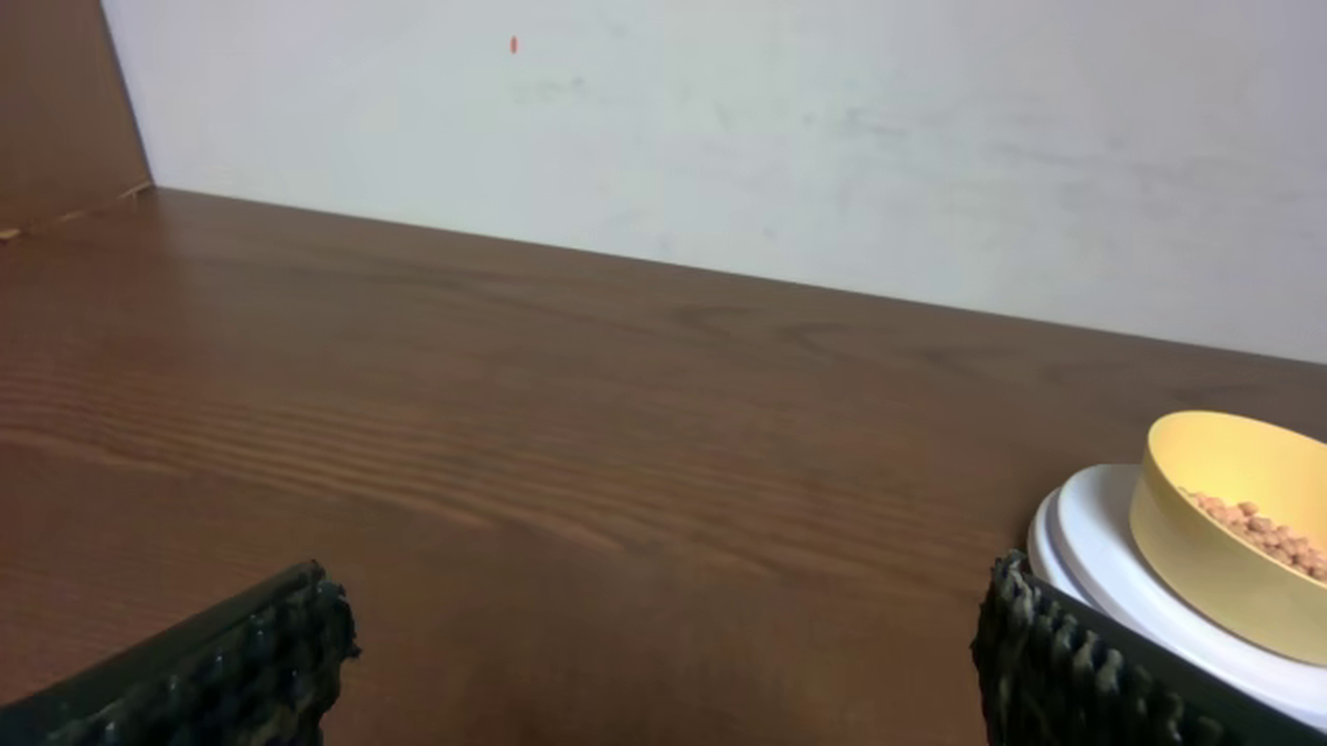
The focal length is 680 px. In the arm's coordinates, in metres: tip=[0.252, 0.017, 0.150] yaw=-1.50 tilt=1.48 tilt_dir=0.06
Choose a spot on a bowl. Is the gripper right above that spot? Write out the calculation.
Bowl: pixel (1232, 456)
Going straight down, the gripper lands: below the picture
Offset right in the picture ≈ 0.285 m
Offset up in the picture ≈ 0.189 m
Picture right, in the arm's axes = (cos(yaw), sin(yaw)) = (cos(-1.50), sin(-1.50)) = (0.071, -0.997)
Picture up, in the arm's axes = (-sin(yaw), cos(yaw)) = (0.997, 0.071)
Move = offset right * picture right + offset up * picture up = 0.285 * (0.071, -0.997) + 0.189 * (0.997, 0.071) = (0.209, -0.271) m
Target = tip + move = (0.252, 0.017) + (0.209, -0.271) = (0.461, -0.254) m
Distance to move = sqrt(0.209^2 + (-0.271)^2) = 0.342 m
Lined up (within 0.02 m)? 0.342 >= 0.02, so no
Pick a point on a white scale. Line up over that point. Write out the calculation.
White scale: pixel (1089, 562)
Going straight down, the gripper lands: below the picture
Offset right in the picture ≈ 0.202 m
Offset up in the picture ≈ 0.144 m
Picture right, in the arm's axes = (cos(yaw), sin(yaw)) = (cos(-1.50), sin(-1.50)) = (0.071, -0.997)
Picture up, in the arm's axes = (-sin(yaw), cos(yaw)) = (0.997, 0.071)
Move = offset right * picture right + offset up * picture up = 0.202 * (0.071, -0.997) + 0.144 * (0.997, 0.071) = (0.158, -0.191) m
Target = tip + move = (0.252, 0.017) + (0.158, -0.191) = (0.410, -0.174) m
Distance to move = sqrt(0.158^2 + (-0.191)^2) = 0.248 m
Lined up already (within 0.02 m)? 0.248 >= 0.02, so no
